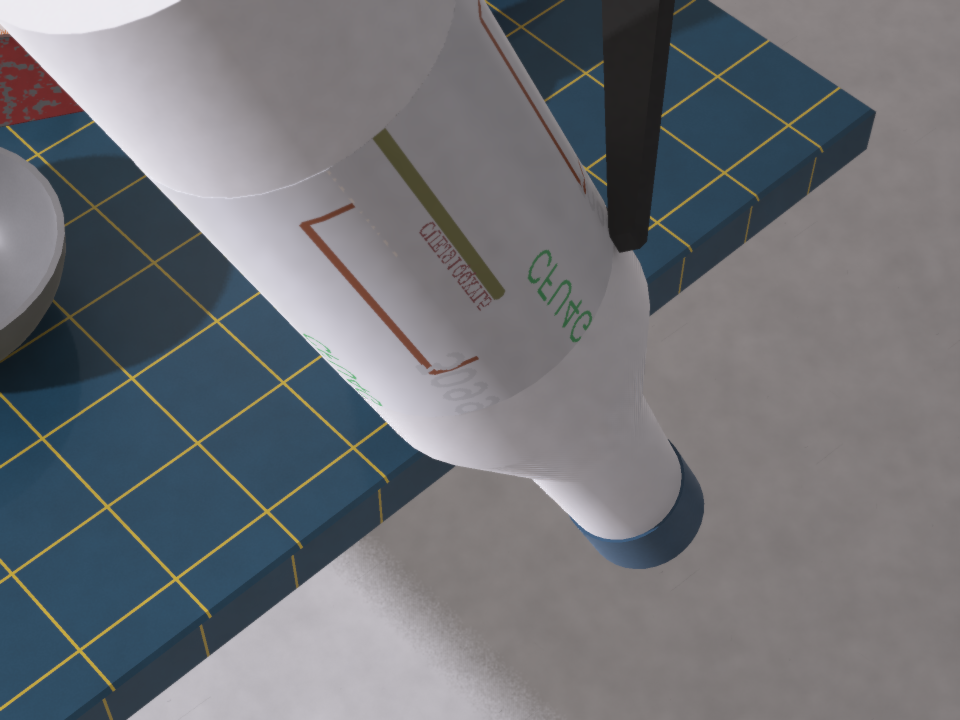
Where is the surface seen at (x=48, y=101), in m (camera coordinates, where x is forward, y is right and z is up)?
(0.835, -0.207, 0.124)

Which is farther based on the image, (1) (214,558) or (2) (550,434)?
(1) (214,558)

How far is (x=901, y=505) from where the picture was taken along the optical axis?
155.5 centimetres

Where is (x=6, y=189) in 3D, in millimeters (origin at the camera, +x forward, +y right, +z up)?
(759, -206, 74)

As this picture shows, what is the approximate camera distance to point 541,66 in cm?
85.1

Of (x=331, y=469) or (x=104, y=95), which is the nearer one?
(x=104, y=95)

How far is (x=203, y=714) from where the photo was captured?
1430 millimetres

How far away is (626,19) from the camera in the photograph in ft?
1.12

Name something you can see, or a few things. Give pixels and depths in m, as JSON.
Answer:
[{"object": "bottle", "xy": [400, 227], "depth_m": 0.269}]

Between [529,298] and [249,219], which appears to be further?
[529,298]

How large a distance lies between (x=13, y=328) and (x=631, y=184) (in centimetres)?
43.1

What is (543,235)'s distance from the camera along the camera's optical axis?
11.56 inches

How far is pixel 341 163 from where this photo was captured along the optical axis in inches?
10.01

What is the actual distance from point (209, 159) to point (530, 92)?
0.06m

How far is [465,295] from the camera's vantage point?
11.33 inches

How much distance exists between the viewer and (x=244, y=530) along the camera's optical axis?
2.264 feet

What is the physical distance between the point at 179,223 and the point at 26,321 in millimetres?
109

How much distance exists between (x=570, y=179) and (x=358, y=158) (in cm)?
5.8
